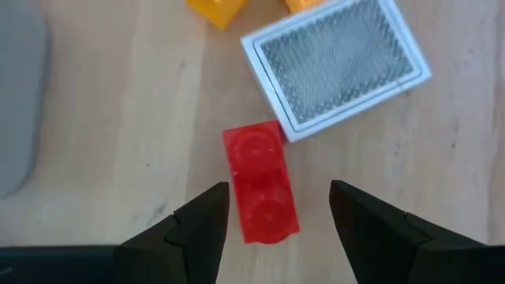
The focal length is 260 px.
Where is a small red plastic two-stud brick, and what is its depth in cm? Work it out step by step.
Position in the image: (260, 192)
Edges: (251, 125), (274, 242)
Span in pixels = sqrt((274 - 251)**2 + (242 - 125)**2) = 119 px
Physical span ~ 5.9 cm
Distance = focal length * physical span / span in pixels = 260 * 5.9 / 119 = 12.9 cm
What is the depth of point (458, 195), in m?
0.16
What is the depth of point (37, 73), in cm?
15.6
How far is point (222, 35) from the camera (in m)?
0.16
